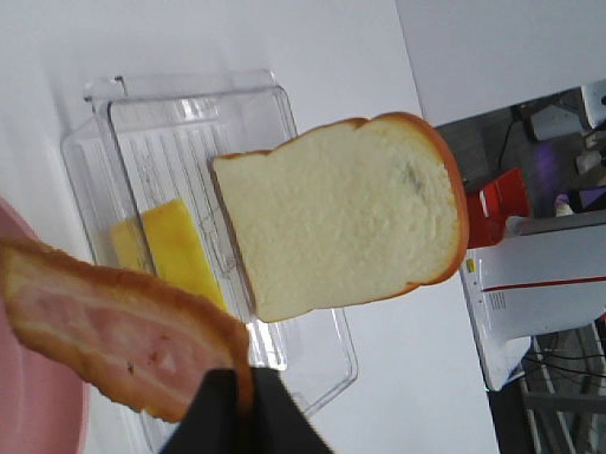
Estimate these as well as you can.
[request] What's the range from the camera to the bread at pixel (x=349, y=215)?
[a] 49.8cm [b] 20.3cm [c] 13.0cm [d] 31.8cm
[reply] d
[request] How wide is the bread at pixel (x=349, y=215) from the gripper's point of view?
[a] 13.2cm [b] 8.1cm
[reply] a
